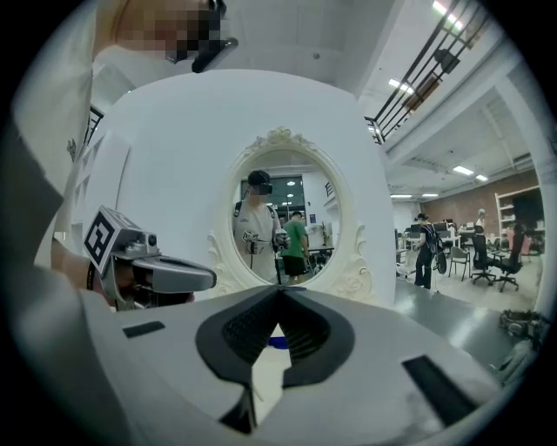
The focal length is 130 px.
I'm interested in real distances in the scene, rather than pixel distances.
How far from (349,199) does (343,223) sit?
0.096 meters

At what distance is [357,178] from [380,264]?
38.8 centimetres

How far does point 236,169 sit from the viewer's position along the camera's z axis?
0.508m

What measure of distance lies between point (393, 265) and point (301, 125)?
0.792 meters

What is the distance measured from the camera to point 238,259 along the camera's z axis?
48.5 cm

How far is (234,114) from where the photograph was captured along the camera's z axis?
1.925 feet

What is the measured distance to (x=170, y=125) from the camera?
0.621 meters

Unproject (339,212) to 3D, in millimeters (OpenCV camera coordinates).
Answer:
(250, -29, 510)

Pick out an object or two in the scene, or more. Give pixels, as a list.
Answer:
- mirror (282, 218)

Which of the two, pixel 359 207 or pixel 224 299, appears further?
pixel 359 207

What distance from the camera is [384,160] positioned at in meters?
2.306

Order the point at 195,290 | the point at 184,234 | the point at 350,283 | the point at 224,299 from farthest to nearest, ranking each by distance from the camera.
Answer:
the point at 184,234, the point at 350,283, the point at 195,290, the point at 224,299

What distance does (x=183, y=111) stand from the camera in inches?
24.73

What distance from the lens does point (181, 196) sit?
21.76 inches

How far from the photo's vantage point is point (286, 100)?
58.1 cm

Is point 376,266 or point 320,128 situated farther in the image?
point 320,128

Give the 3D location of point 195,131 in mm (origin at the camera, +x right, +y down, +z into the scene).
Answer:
(-476, -503, 594)

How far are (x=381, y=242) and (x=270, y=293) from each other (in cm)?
59.8
